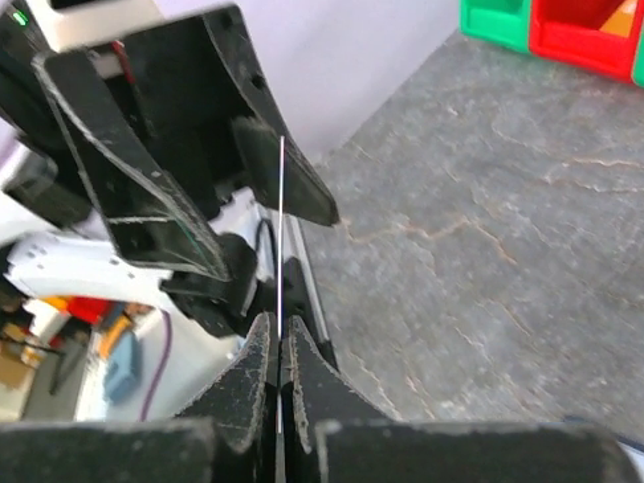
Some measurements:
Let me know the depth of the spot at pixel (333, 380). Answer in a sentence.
It's 9.5 centimeters away.
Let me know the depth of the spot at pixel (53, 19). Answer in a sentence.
It's 23.2 centimeters away.
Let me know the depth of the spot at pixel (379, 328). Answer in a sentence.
It's 47.3 centimeters away.
